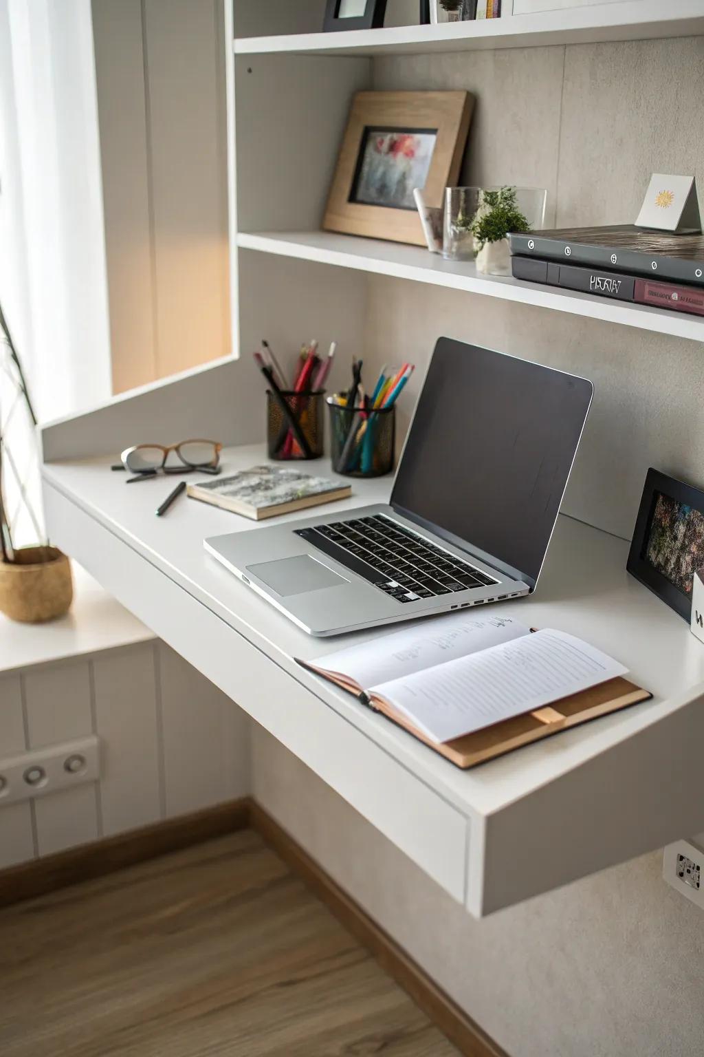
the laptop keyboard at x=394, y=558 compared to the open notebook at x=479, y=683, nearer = open notebook
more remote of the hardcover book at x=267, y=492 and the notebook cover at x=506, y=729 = hardcover book
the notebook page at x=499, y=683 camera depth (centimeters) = 152
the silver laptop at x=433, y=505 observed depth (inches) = 76
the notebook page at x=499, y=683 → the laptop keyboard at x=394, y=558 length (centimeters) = 33
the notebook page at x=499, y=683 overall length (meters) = 0.20
